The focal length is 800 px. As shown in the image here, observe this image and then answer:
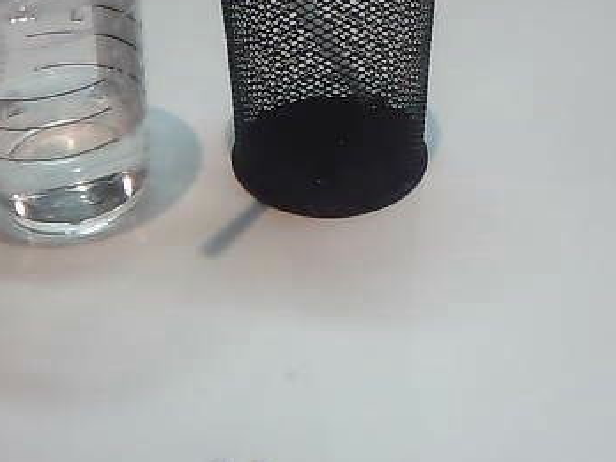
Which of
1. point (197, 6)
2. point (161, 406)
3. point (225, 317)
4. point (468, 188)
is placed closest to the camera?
point (161, 406)

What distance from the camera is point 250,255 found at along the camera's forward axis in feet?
0.98

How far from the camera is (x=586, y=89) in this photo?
1.253 feet

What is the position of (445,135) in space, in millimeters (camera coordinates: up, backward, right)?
(43, -356, 61)

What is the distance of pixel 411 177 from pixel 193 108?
113mm

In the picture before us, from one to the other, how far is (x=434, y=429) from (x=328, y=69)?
12.4cm

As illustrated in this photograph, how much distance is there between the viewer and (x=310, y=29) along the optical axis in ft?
0.88

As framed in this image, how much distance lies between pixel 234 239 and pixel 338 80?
7.3 centimetres

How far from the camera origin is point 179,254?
30.1 cm

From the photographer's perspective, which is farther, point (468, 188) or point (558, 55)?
point (558, 55)

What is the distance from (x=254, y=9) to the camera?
0.870 ft

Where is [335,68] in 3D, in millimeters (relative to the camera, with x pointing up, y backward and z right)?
(57, -278, 10)

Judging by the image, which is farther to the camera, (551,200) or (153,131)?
(153,131)

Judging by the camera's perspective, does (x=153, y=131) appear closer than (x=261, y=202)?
No

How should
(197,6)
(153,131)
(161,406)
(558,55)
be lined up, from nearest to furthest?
(161,406)
(153,131)
(558,55)
(197,6)

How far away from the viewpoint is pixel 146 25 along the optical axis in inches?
17.27

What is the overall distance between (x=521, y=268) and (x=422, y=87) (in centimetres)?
7.9

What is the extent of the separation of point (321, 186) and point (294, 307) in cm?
5.5

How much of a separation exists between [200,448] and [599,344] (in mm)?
132

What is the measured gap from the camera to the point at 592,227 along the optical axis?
30.8 cm

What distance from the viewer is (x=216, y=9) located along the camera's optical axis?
1.483 ft

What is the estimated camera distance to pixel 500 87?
38.5 centimetres

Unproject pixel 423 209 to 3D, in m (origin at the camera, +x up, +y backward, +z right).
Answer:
(0.008, -0.317, 0.046)
